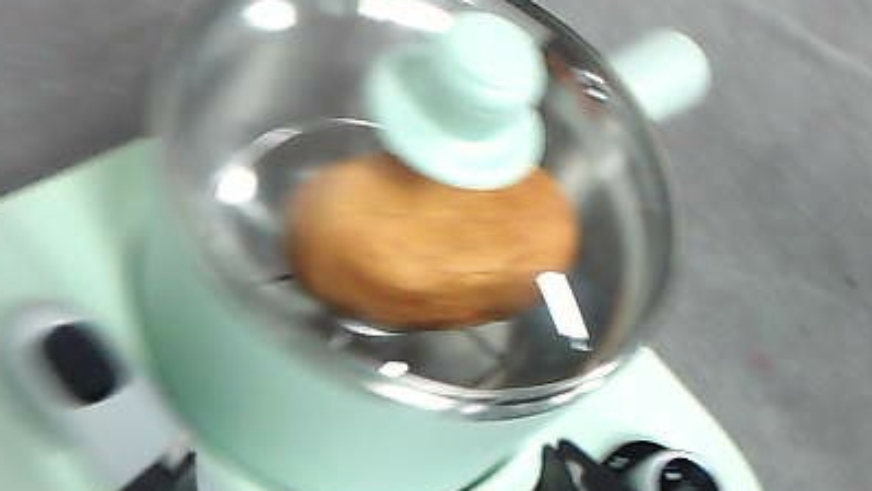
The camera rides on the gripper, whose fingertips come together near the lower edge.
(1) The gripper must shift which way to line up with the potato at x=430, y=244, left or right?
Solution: Right.
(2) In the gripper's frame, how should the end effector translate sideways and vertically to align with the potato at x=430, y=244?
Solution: Right 1.6 cm and down 3.0 cm.
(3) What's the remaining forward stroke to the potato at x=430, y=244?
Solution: ~15.9 cm.
